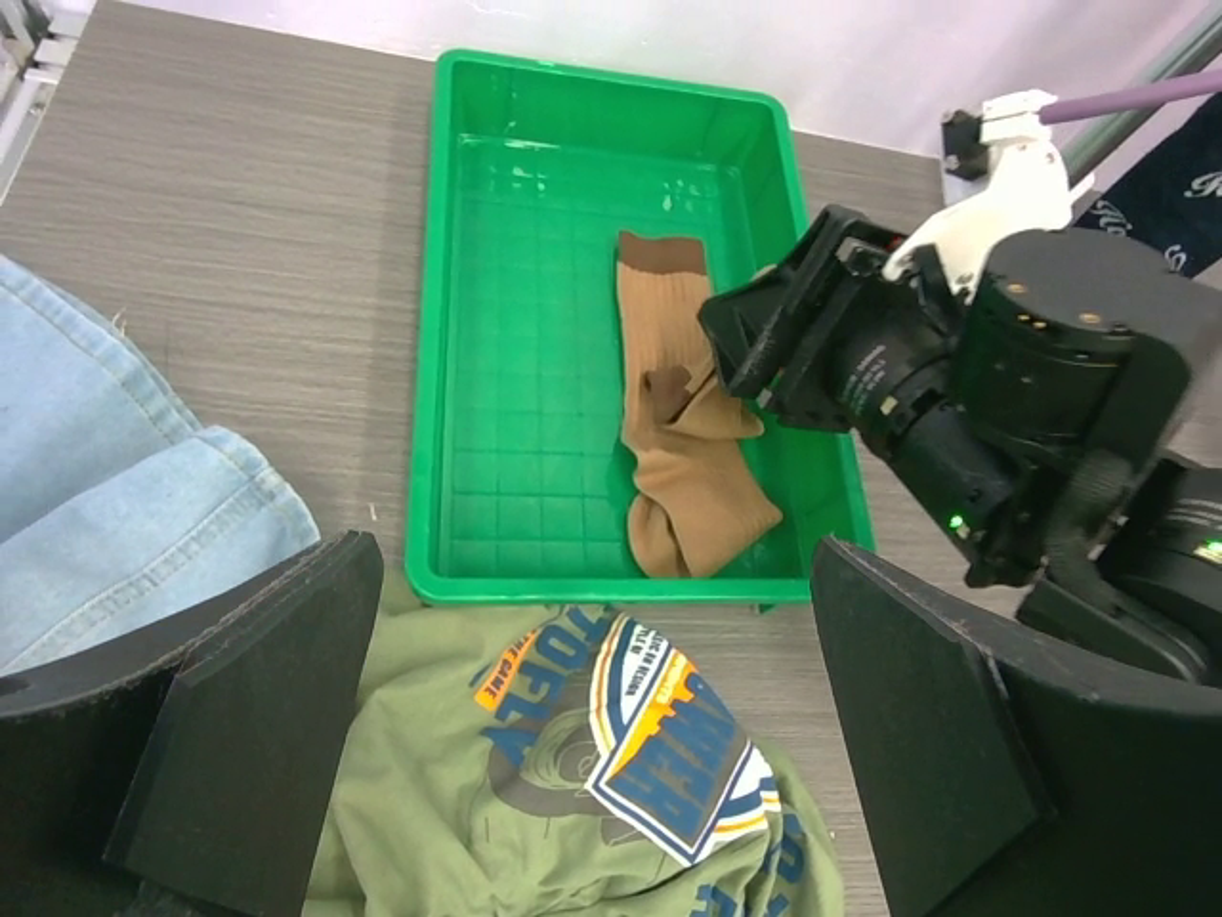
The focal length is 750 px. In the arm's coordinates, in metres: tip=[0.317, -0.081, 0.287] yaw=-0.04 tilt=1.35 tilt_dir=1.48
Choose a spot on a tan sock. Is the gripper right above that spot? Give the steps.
Tan sock: pixel (701, 511)
Spot straight below the gripper: (496, 725)
Error right in the image: about 0.109 m
Error up in the image: about 0.120 m
Image right, in the arm's axes = (cos(yaw), sin(yaw)) = (cos(-0.04), sin(-0.04)) = (0.999, -0.040)
Image up, in the arm's axes = (-sin(yaw), cos(yaw)) = (0.040, 0.999)
Move = error right * image right + error up * image up = 0.109 * (0.999, -0.040) + 0.120 * (0.040, 0.999) = (0.114, 0.116) m
Goal = tip + move = (0.317, -0.081) + (0.114, 0.116) = (0.431, 0.035) m
Distance to move = sqrt(0.114^2 + 0.116^2) = 0.163 m
Lined up (within 0.02 m)? 0.163 >= 0.02, so no
